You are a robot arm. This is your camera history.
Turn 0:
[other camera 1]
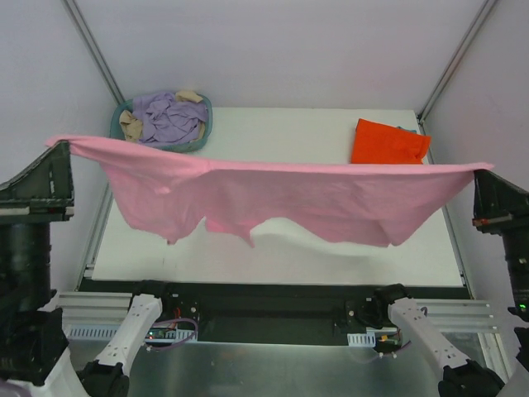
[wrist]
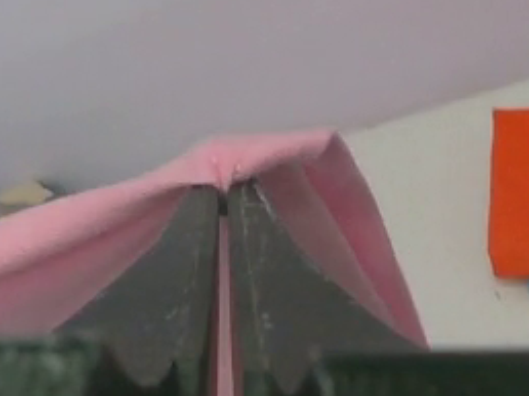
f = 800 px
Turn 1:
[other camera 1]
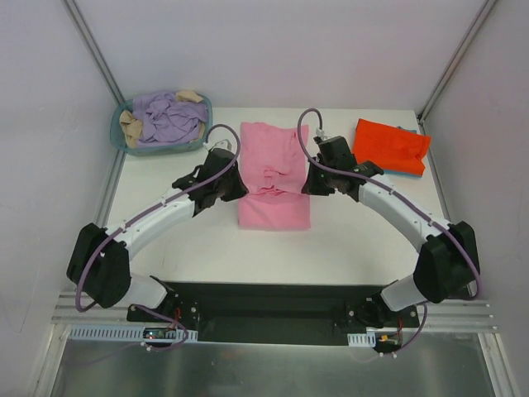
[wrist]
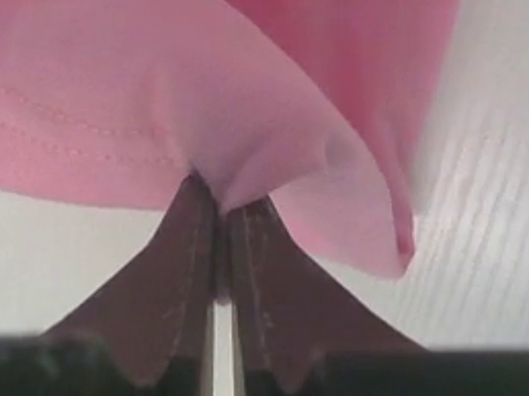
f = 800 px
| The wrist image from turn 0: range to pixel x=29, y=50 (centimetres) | 94.6 |
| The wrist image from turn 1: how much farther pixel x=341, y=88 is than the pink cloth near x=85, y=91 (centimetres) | 11.8 |
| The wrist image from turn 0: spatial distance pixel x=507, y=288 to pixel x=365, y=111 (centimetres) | 30.1 |
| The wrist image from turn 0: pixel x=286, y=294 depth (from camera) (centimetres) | 9.1 |
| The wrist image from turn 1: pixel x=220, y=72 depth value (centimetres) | 14.5 |
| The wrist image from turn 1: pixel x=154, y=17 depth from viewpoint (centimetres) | 15.6 |
